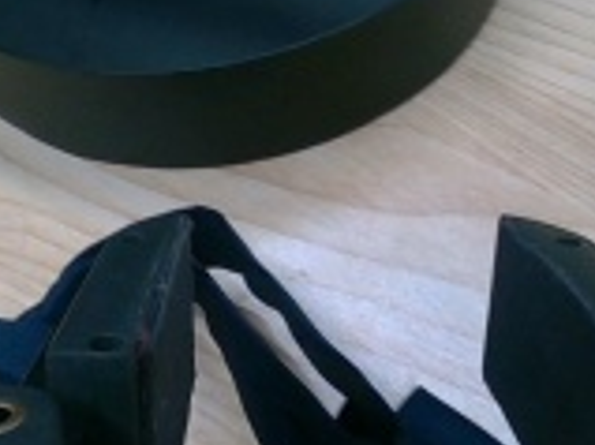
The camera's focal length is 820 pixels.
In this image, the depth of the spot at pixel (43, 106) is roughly 17.7 cm.
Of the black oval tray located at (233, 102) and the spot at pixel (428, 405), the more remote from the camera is the black oval tray located at (233, 102).
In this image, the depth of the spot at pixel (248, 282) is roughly 16.2 cm.
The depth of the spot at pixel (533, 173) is 17.2 cm.
